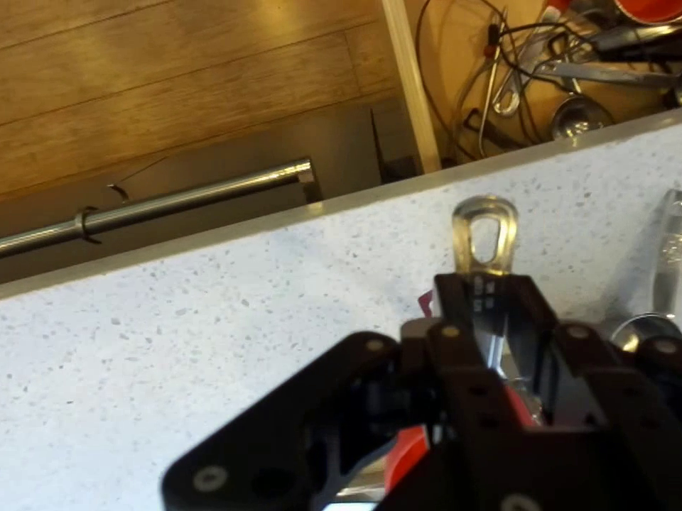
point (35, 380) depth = 33.0 centimetres
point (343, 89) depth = 115.5 centimetres
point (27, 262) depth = 37.8 centimetres
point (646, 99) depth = 39.9 centimetres
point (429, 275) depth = 29.9 centimetres
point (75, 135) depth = 120.5 centimetres
